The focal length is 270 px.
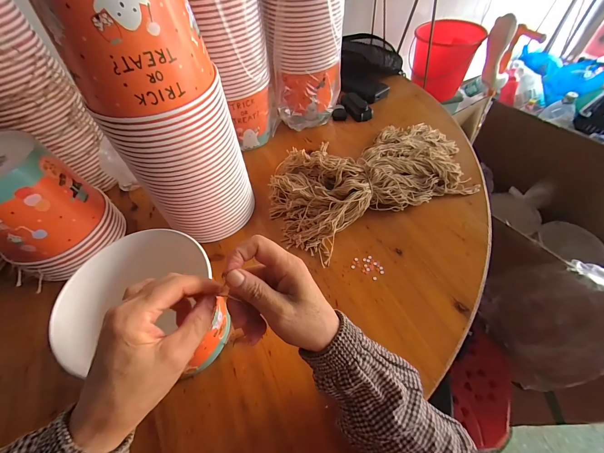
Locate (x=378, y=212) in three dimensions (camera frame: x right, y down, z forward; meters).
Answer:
(0.143, -0.027, 0.504)

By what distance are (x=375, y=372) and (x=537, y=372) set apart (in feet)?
1.934

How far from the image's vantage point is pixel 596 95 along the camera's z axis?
145.4cm

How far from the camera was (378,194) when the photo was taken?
48.9cm

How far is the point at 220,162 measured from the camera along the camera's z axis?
450mm

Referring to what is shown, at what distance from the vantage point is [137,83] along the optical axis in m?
0.275

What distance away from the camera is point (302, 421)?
32.4cm

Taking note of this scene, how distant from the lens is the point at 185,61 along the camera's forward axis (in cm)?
29.2

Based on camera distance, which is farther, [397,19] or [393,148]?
[397,19]

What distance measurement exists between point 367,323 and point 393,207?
218mm

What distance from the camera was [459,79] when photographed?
1343mm

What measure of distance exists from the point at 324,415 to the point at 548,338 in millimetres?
512

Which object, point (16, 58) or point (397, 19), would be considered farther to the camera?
point (397, 19)

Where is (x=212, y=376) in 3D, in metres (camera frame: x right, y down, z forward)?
(-0.118, 0.197, 0.358)

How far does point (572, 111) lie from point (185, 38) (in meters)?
1.866

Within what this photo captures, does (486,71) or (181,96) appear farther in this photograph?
(486,71)

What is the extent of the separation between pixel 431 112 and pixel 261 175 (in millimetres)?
463

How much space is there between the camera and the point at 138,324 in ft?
0.621

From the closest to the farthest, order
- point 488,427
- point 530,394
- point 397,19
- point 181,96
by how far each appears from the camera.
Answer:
point 181,96 < point 488,427 < point 530,394 < point 397,19

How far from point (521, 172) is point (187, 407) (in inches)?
52.96

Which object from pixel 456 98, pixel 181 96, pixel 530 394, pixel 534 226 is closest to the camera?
pixel 181 96

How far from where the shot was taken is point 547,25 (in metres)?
1.917

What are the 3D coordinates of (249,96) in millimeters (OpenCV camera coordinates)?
(-103, -256, 534)
